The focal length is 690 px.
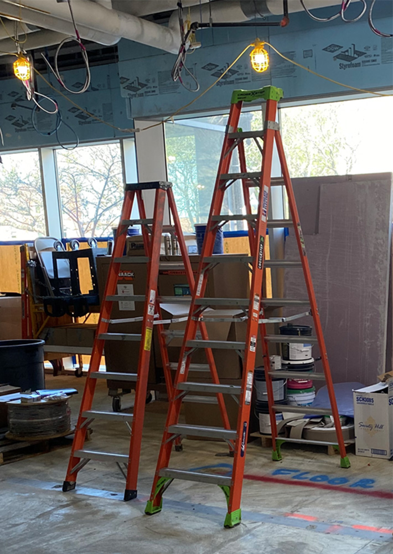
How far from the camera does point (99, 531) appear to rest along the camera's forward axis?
339 cm

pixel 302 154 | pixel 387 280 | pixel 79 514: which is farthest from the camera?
pixel 302 154

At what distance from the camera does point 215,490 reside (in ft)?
12.9

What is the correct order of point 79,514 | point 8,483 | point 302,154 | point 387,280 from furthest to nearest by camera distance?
1. point 302,154
2. point 387,280
3. point 8,483
4. point 79,514

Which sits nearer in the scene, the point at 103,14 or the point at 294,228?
the point at 294,228

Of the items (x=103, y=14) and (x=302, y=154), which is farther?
(x=302, y=154)

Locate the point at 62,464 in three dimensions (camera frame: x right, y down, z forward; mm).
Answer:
(-888, 1245, 4586)

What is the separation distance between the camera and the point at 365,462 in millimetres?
4223

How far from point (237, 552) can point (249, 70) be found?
514 cm

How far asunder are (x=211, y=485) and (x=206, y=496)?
0.21m

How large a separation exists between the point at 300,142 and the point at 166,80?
1632 mm

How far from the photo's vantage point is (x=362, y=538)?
10.2 ft

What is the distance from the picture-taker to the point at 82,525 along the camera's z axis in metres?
3.48

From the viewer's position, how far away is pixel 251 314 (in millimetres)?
3516

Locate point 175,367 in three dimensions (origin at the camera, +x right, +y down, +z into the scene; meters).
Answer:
(-0.14, 0.59, 4.52)

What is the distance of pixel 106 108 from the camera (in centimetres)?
865

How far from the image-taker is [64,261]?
6.73 metres

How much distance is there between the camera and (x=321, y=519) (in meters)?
3.39

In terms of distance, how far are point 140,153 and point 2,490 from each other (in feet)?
15.0

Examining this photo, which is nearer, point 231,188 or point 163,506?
point 163,506

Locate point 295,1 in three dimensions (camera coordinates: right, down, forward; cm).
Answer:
(86, -237, 595)

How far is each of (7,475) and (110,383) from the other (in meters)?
1.52

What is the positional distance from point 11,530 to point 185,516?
89cm
